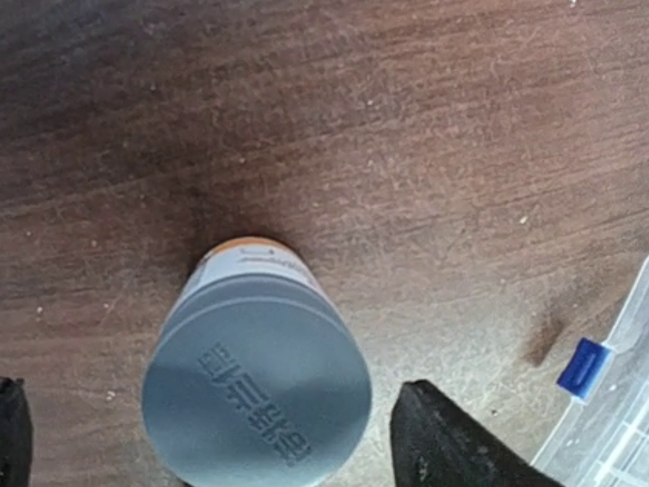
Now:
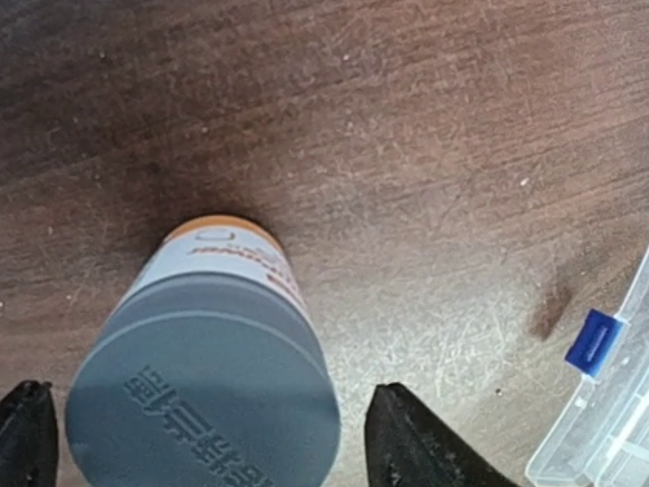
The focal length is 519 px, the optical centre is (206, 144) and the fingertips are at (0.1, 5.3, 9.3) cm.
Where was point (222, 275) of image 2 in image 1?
[273, 276]
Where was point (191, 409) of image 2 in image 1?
[251, 381]
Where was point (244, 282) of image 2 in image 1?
[292, 283]
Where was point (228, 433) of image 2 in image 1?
[280, 403]
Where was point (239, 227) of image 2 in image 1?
[273, 246]
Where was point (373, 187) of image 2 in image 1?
[388, 218]
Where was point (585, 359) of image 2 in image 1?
[574, 383]
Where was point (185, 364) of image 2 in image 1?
[248, 342]
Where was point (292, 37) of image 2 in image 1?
[323, 82]
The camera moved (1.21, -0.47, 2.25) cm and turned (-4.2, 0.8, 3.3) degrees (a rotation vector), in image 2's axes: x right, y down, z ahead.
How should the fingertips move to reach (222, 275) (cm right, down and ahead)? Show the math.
In image 1: (273, 276)
Lens distortion: small
Corrected for the turn = (273, 276) rotated by (4.2, -0.8, -3.3) degrees = (271, 232)
Shift in x = 271 − 222 = 49 px
Pixels from centre = 271 − 206 = 65 px
Depth = (focal length × move right − pixels from centre × move ahead) ÷ shift = (519 × 1.21 − 65 × 2.25) ÷ 49 = (627.99 − 146.25) ÷ 49 = 481.74 ÷ 49 = 9.8 cm
Right of the camera = (x − centre x) × depth ÷ focal length = (222 − 206) × 9.8 ÷ 519 = 0.3 cm
Down from the camera = (y − centre y) × depth ÷ focal length = (275 − 144) × 9.8 ÷ 519 = 2.5 cm
From the fingertips = (right, down, depth) − fingertips = (0.3, 2.5, 9.8) − (0.1, 5.3, 9.3) = (0.2, -2.8, 0.5) cm
Would closing now pinch that exact spot? no
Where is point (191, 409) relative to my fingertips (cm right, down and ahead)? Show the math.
In image 1: (251, 381)
Lens distortion: significant, but it mostly cancels in the depth
Corrected for the turn = (251, 381) rotated by (4.2, -0.8, -3.3) degrees = (255, 334)
Shift in y = 334 − 409 = -75 px
Pixels from centre = 334 − 144 = 190 px
Depth = (focal length × move down − pixels from centre × move ahead) ÷ shift = (519 × (-0.47) − 190 × 2.25) ÷ (-75) = (-243.93 − 427.5) ÷ (-75) = -671.43 ÷ (-75) = 9.0 cm
Right of the camera ≈ -0.3 cm
Down from the camera ≈ 5.0 cm
From the fingertips = (right, down, depth) − fingertips = (-0.3, 5.0, 9.0) − (0.1, 5.3, 9.3) = (-0.4, -0.3, -0.3) cm
Would closing now pinch that exact spot? yes
